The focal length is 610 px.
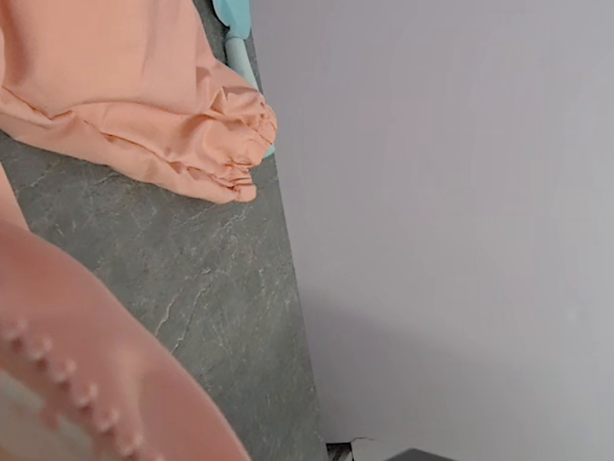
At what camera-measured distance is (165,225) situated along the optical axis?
0.422m

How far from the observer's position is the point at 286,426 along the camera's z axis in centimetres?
56.0

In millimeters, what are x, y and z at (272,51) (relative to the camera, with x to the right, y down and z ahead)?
(-40, -182, 684)

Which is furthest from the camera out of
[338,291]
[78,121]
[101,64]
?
[338,291]

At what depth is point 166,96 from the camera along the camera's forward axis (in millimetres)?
353

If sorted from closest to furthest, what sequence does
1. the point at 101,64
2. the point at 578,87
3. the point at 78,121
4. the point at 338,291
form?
the point at 101,64 → the point at 78,121 → the point at 578,87 → the point at 338,291

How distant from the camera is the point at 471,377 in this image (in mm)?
669

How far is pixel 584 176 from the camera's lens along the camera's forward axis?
611mm

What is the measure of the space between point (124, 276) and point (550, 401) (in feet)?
1.579

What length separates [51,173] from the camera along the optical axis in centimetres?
32.5

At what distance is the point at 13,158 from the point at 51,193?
2.8 centimetres

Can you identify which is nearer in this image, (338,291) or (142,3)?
(142,3)

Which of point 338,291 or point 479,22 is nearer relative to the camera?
point 479,22

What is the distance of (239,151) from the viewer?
1.564ft

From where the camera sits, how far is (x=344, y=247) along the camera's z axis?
686mm

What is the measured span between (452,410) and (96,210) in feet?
1.559

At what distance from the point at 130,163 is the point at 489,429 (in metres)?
0.493

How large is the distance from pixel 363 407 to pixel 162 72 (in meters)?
0.485

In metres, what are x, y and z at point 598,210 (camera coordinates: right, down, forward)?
(0.281, -0.017, 0.612)

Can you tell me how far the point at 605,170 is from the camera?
23.83 inches

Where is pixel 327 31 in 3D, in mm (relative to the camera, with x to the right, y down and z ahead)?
(21, -196, 664)

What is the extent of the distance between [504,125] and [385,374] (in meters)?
0.280
